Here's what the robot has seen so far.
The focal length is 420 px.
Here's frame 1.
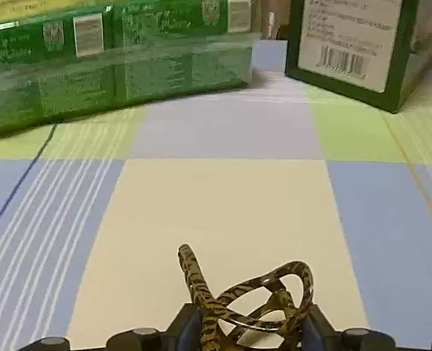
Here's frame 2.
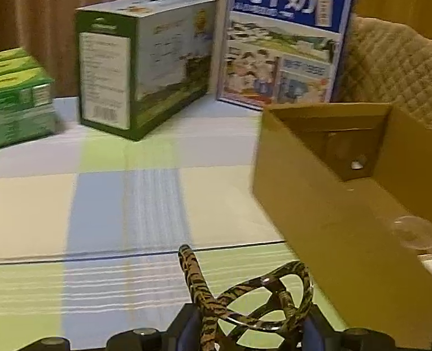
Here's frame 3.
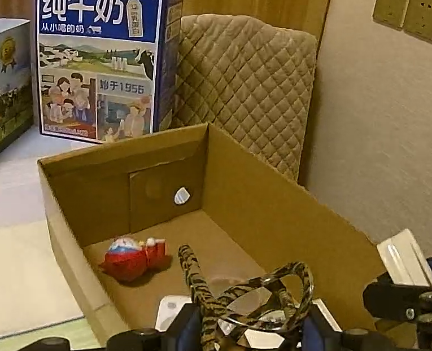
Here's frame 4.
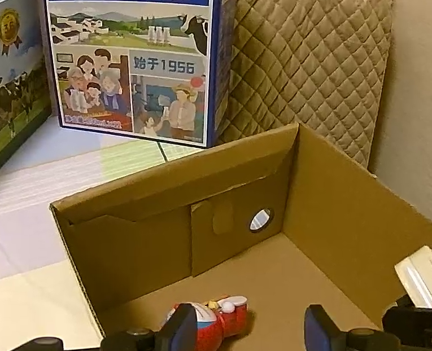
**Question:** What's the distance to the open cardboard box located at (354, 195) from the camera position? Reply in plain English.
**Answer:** The open cardboard box located at (354, 195) is at a depth of 12.5 inches.

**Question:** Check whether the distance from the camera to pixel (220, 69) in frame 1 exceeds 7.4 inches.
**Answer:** yep

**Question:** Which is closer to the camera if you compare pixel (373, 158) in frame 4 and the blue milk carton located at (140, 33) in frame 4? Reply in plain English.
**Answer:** Between pixel (373, 158) in frame 4 and the blue milk carton located at (140, 33) in frame 4, the one that comes first in depth is the blue milk carton located at (140, 33) in frame 4.

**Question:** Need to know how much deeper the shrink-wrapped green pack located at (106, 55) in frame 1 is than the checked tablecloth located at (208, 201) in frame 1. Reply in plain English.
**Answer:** Compared with the checked tablecloth located at (208, 201) in frame 1, the shrink-wrapped green pack located at (106, 55) in frame 1 is farther from the lens by 2.4 inches.

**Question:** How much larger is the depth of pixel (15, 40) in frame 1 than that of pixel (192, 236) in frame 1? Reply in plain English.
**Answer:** The additional distance from the camera to pixel (15, 40) in frame 1, beyond pixel (192, 236) in frame 1, is 1.8 inches.

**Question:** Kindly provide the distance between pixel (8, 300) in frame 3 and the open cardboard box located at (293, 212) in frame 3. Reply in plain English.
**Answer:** The real-world distance between pixel (8, 300) in frame 3 and the open cardboard box located at (293, 212) in frame 3 is approximately 12.5 inches.

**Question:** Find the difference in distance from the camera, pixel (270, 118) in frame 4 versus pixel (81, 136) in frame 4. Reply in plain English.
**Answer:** Measured from the camera, pixel (270, 118) in frame 4 sits behind pixel (81, 136) in frame 4 by 5.1 inches.

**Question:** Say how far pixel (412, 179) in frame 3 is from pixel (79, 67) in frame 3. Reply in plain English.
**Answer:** The vector from pixel (412, 179) in frame 3 to pixel (79, 67) in frame 3 has a length of 26.4 inches.

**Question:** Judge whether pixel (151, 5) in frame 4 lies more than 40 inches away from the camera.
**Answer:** nope

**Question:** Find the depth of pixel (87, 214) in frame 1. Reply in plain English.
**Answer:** Measured from the camera, pixel (87, 214) in frame 1 is 10.0 inches away.

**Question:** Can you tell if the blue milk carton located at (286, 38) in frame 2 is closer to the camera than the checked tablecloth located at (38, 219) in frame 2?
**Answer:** nope

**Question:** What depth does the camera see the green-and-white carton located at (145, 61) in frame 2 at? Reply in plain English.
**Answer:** The green-and-white carton located at (145, 61) in frame 2 sits 24.4 inches from the camera.

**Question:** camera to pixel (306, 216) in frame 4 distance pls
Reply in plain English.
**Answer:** The depth at pixel (306, 216) in frame 4 is 15.0 inches.

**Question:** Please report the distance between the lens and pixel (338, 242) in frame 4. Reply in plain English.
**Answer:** Pixel (338, 242) in frame 4 appears at a camera distance of 13.8 inches.

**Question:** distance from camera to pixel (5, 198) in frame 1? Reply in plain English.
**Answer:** From the lens, pixel (5, 198) in frame 1 is about 10.4 inches away.

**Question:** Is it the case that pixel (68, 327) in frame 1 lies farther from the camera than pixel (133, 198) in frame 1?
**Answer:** nope

